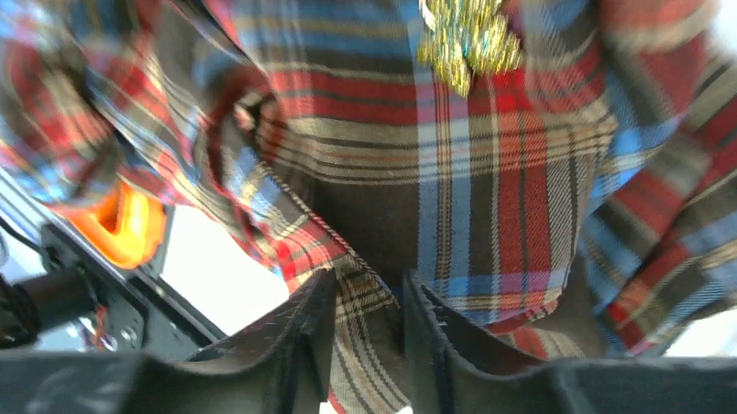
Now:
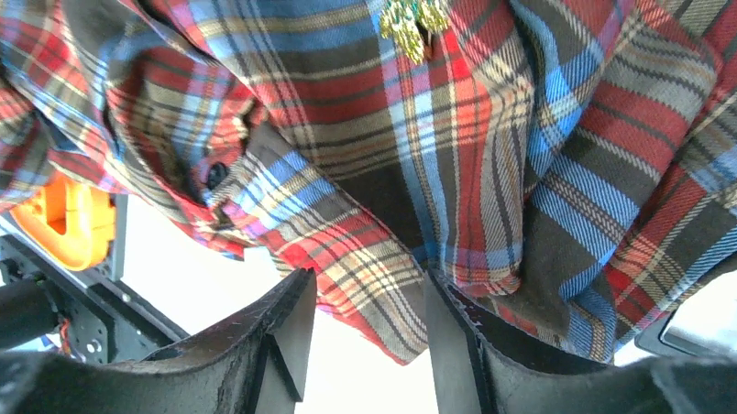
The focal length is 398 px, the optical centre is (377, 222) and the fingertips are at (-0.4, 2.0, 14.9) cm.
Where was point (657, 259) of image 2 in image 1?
[650, 300]
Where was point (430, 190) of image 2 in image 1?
[450, 217]
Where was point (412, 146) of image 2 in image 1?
[440, 168]
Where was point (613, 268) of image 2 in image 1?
[616, 303]
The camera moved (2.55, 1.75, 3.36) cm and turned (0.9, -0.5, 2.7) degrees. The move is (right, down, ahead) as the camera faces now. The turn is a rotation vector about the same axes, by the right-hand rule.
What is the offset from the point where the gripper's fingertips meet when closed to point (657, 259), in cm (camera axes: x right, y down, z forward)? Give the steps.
Match in image 1: (650, 300)
Lens distortion: small
Without the rotation = (650, 300) rotated by (-0.9, 0.5, -2.7) degrees = (660, 294)
Disparity in y = 294 − 259 = 35 px
Pixels from centre = 294 − 222 = 72 px
Depth = (focal length × move down − pixels from centre × move ahead) / disparity = (398 × 1.75 − 72 × 3.36) / 35 = (696.5 − 241.92) / 35 = 454.58 / 35 = 13.0 cm
Right of the camera ≈ 9.3 cm
Down from the camera ≈ 1.2 cm
From the fingertips = (right, down, depth) − fingertips = (9.3, 1.2, 13.0) − (-0.4, 2.0, 14.9) = (9.7, -0.8, -1.9) cm
Would closing now pinch that exact spot? no
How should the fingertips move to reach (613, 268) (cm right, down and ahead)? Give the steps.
Match in image 1: (616, 303)
Lens distortion: small
Without the rotation = (616, 303) rotated by (-0.9, 0.5, -2.7) degrees = (625, 298)
Disparity in y = 298 − 268 = 30 px
Pixels from centre = 298 − 222 = 76 px
Depth = (focal length × move down − pixels from centre × move ahead) / disparity = (398 × 1.75 − 76 × 3.36) / 30 = (696.5 − 255.36) / 30 = 441.14 / 30 = 14.7 cm
Right of the camera = (x − centre x) × depth / focal length = (613 − 377) × 14.7 / 398 = 8.7 cm
Down from the camera = (y − centre y) × depth / focal length = (268 − 222) × 14.7 / 398 = 1.7 cm
From the fingertips = (right, down, depth) − fingertips = (8.7, 1.7, 14.7) − (-0.4, 2.0, 14.9) = (9.1, -0.3, -0.2) cm
Would closing now pinch that exact spot? no
